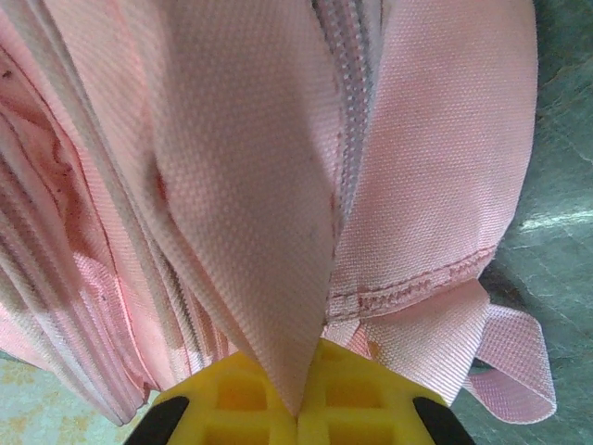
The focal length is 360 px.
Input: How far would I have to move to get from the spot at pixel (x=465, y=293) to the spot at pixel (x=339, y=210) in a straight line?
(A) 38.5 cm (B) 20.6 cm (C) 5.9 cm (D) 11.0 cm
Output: C
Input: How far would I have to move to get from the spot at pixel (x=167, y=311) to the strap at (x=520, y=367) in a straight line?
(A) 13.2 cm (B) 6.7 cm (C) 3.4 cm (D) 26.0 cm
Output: A
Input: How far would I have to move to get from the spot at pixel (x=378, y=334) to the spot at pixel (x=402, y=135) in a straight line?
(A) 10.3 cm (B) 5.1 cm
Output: B
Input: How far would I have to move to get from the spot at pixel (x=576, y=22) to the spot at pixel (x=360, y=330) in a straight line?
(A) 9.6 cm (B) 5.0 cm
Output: A
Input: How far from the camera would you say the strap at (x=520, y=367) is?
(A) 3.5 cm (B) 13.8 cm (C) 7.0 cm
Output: B
